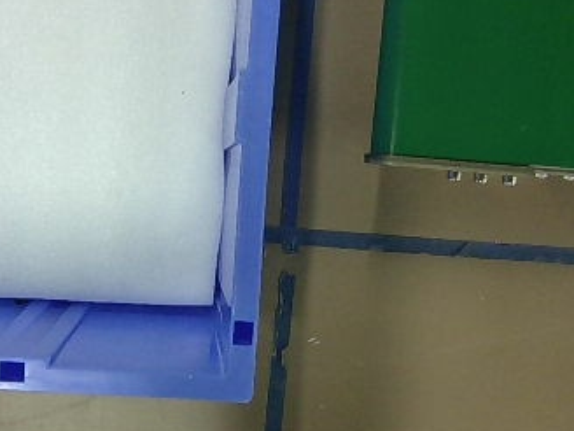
How far does pixel (415, 193) lie from the point of view of this shot? -> 48.1cm
which of pixel (475, 305) and pixel (7, 205) does the camera see from farther away -> pixel (475, 305)
Please give distance of pixel (475, 305) from pixel (415, 193). -> 7.6cm
how far away is pixel (165, 279) from the camera in this shot -> 43.5cm
Distance of pixel (438, 263) from camera < 90cm? Yes or no? -> yes
Could you tell me how far apart pixel (172, 260) and pixel (7, 205) really are? -> 9.2cm
dist pixel (438, 263) to pixel (165, 279)? -> 16.3cm
Camera-to-pixel (172, 260) range? -> 43.5cm
